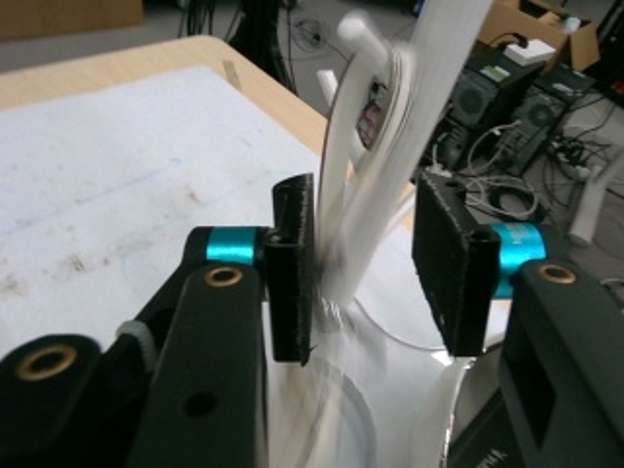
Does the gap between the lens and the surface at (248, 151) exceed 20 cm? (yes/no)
Yes
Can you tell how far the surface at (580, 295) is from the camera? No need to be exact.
Roughly 7 cm
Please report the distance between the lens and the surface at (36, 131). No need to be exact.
Roughly 37 cm
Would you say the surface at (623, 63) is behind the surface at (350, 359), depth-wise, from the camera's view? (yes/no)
Yes
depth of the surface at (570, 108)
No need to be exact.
Roughly 135 cm
